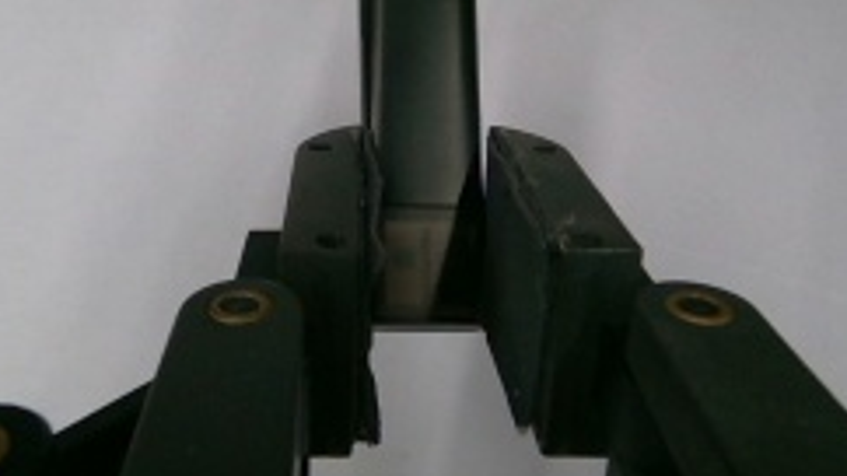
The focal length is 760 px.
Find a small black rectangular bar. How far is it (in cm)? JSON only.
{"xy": [418, 1], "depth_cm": 10.1}
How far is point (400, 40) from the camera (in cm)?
9.9
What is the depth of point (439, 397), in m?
0.141
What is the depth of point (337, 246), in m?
0.076
